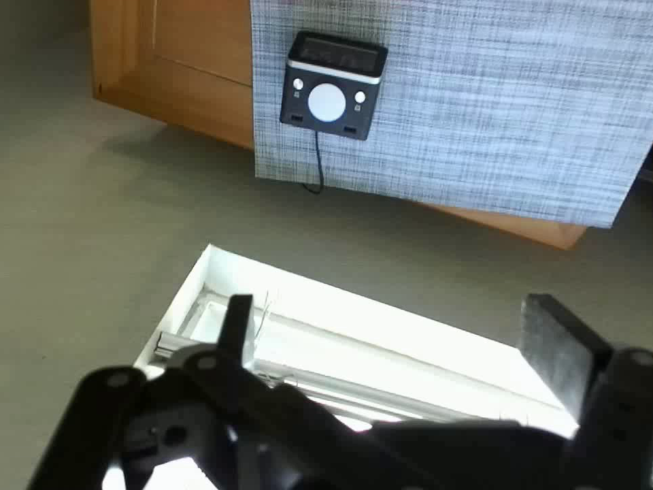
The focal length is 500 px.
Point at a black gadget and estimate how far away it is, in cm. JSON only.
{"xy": [333, 88], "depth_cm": 51.0}
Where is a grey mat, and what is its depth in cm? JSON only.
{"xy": [482, 122], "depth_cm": 56.2}
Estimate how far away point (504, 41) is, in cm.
51.1
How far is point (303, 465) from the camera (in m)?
0.079
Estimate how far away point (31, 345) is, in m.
0.469
